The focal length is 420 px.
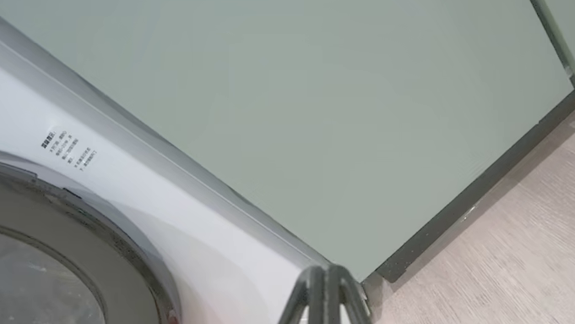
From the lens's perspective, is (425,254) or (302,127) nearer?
(302,127)

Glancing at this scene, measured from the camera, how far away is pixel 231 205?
1.808ft

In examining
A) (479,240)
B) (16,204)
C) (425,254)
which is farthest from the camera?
(425,254)

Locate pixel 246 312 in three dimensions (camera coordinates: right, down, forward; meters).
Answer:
(-0.064, 0.227, 0.609)

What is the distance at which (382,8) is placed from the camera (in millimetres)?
499

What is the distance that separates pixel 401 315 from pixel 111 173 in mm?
484

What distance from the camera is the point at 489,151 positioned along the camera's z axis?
59.1 centimetres

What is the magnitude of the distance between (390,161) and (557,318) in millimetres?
293

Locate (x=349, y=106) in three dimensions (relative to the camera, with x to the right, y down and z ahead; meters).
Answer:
(0.077, -0.067, 0.533)

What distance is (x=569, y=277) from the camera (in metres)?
0.484

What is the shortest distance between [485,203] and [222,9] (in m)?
0.502

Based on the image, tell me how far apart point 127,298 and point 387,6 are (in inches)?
18.63

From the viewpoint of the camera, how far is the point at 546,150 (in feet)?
2.159

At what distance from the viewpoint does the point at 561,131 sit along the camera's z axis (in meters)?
0.658

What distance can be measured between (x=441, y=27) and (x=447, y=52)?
3.2 cm

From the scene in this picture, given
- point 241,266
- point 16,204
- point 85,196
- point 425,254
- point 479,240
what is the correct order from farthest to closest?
1. point 425,254
2. point 479,240
3. point 241,266
4. point 85,196
5. point 16,204

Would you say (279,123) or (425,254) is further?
(425,254)

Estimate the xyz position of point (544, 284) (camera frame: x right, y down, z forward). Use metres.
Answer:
(0.341, 0.158, 0.503)

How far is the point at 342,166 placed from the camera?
56.0 cm

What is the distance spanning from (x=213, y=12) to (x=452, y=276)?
49.8 cm

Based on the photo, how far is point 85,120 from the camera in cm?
47.9

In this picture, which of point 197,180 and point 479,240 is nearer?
point 197,180

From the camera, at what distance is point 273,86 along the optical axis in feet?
1.672
